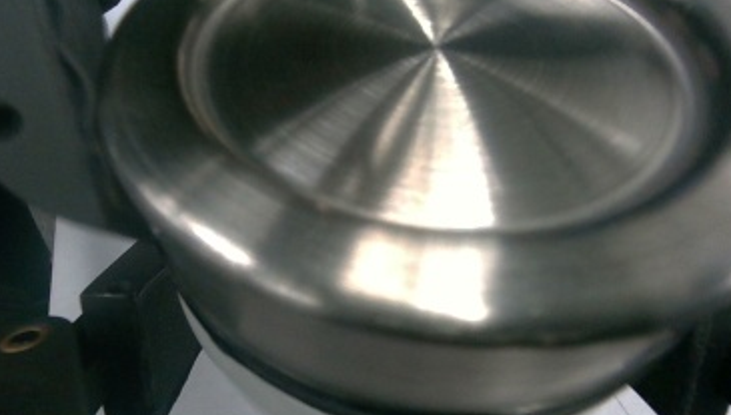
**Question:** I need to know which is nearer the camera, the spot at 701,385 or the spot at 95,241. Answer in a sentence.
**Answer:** That's the spot at 701,385.

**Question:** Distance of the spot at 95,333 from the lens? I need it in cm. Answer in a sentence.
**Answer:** It's about 6.3 cm away.

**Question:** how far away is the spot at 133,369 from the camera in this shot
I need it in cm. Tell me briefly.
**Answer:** 6.6 cm, roughly.

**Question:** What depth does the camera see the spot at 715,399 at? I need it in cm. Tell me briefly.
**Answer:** Estimated at 7.3 cm.

